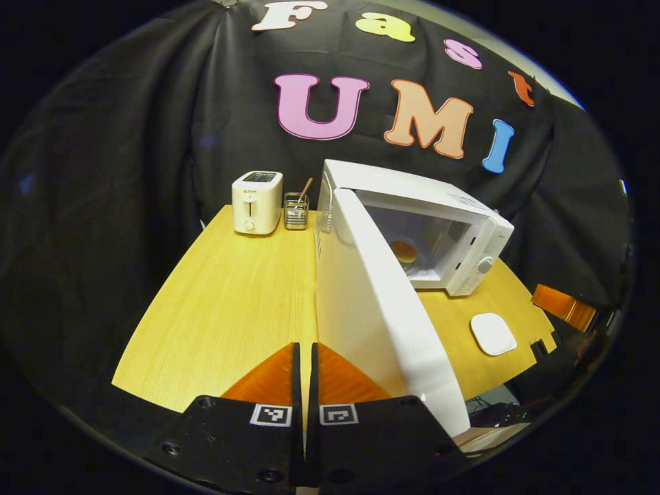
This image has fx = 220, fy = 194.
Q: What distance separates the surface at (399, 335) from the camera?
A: roughly 11.2 centimetres
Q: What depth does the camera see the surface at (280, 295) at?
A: roughly 40.4 centimetres
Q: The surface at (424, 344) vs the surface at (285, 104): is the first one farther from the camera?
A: nope
